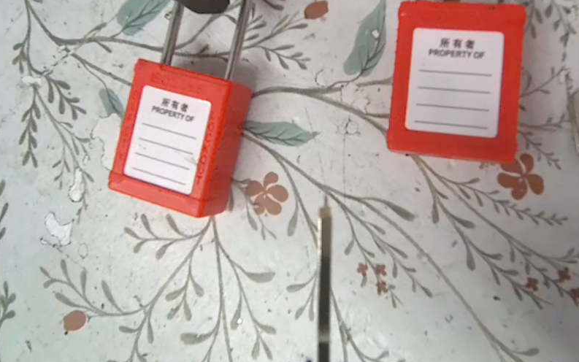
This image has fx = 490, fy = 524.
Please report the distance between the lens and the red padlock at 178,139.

~172 mm

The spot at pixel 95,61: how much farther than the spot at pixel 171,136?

~33 mm

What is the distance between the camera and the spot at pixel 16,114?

~217 mm

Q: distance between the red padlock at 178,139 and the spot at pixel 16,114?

~92 mm

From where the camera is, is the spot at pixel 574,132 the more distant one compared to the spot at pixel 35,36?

no

